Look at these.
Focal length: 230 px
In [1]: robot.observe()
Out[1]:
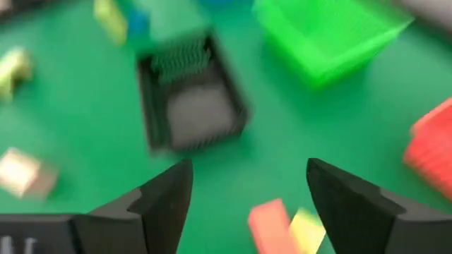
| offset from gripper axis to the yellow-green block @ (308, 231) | Right: 60 mm, down: 96 mm |
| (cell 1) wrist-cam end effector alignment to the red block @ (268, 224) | Right: 26 mm, down: 93 mm |
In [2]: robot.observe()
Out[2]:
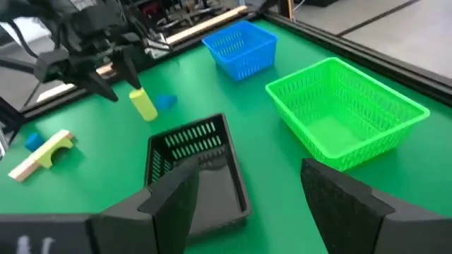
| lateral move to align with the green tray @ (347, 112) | Right: 156 mm |
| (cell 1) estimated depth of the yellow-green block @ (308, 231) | 195 mm |
